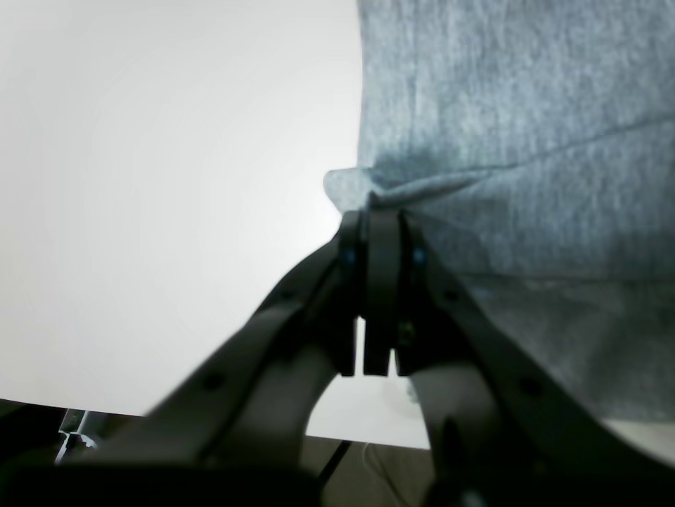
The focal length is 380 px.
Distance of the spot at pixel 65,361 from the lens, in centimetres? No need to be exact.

30 cm

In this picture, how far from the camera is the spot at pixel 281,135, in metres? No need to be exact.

0.19 m

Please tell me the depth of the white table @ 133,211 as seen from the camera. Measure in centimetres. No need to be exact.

24 cm

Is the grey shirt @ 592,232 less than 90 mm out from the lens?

No

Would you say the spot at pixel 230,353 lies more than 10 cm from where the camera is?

No

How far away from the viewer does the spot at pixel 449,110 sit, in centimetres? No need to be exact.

14 cm

